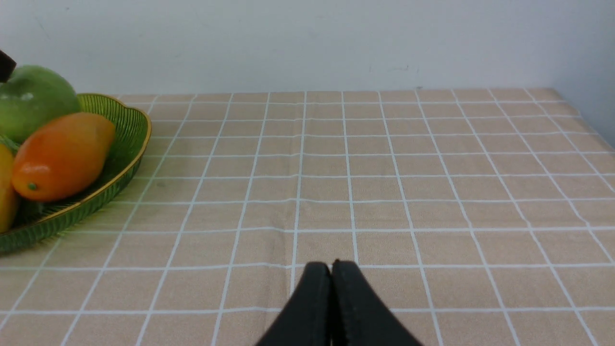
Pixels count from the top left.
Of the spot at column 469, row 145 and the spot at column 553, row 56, the spot at column 553, row 56 is higher.
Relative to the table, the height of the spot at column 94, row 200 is 23 mm.
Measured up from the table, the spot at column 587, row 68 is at 27 mm.
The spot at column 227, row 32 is 79 mm above the table.
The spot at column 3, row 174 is 39 mm above the table.
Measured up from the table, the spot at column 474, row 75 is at 18 mm.
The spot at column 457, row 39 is 66 mm above the table.
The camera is 252 mm above the table.
